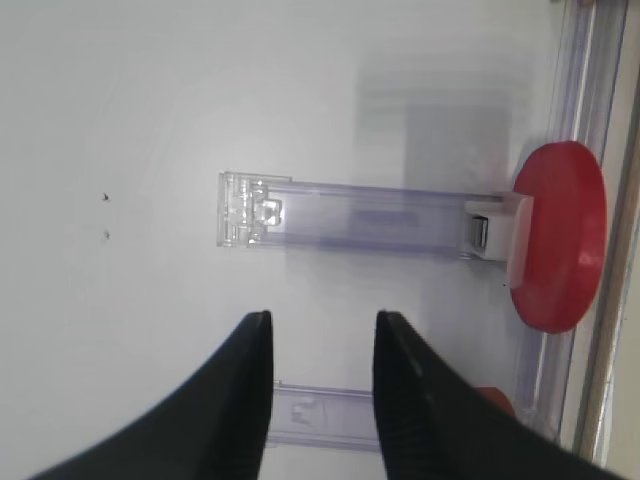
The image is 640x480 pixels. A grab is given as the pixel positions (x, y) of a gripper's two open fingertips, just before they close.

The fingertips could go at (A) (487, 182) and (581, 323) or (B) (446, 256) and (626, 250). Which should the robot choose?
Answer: B

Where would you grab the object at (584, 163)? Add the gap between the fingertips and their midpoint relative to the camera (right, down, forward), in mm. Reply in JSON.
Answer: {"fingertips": [[459, 233], [620, 242]], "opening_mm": 65, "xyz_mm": [90, 8, 203]}

